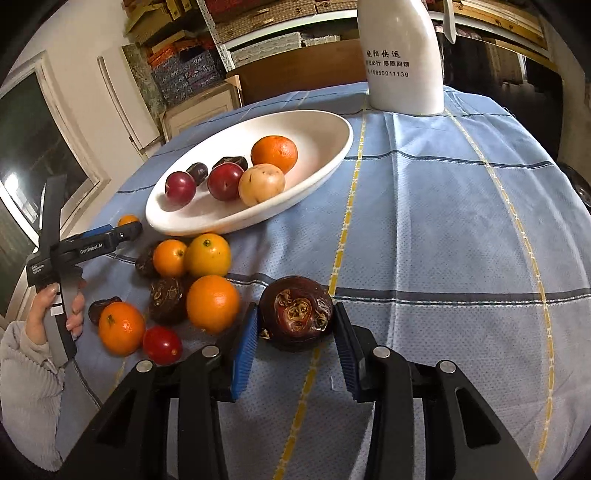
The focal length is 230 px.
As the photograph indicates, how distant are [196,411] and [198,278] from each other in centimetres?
12.1

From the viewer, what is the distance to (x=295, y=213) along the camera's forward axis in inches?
7.77

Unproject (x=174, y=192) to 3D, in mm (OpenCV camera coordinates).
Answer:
(-140, -67, 226)

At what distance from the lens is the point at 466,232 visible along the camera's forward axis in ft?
0.447

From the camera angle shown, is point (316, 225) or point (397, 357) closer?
point (397, 357)

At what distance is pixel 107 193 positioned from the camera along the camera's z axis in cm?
98.5

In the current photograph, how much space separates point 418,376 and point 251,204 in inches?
6.76

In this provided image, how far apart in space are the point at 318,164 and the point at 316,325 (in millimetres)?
177

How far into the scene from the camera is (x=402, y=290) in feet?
0.418

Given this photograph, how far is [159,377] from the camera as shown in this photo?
6.2 cm

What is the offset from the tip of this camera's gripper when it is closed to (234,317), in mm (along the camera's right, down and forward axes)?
(-40, 5, 6)

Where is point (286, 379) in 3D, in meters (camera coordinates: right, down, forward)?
(-0.006, 0.071, 0.112)

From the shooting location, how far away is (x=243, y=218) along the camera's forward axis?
0.157 meters

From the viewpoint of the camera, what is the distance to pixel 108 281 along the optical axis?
0.743 feet

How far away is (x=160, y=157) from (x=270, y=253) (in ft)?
1.812

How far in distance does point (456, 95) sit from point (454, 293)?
48.2cm

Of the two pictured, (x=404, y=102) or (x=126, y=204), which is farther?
(x=126, y=204)

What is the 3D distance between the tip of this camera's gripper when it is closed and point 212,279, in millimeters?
58

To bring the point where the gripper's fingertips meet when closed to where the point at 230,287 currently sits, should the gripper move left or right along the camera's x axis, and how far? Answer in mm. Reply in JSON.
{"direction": "left", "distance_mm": 43}

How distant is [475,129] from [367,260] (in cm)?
29.6

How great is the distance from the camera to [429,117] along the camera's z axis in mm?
271

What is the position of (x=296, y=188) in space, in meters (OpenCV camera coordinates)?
(-0.001, -0.045, 0.159)

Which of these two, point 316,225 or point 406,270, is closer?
point 406,270

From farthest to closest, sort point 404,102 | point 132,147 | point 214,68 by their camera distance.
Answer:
1. point 132,147
2. point 214,68
3. point 404,102

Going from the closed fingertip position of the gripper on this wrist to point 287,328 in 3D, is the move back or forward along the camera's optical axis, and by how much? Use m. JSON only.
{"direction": "back", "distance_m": 0.023}

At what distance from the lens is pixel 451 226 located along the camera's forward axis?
0.472 feet

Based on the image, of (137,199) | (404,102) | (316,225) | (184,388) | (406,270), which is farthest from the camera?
(137,199)
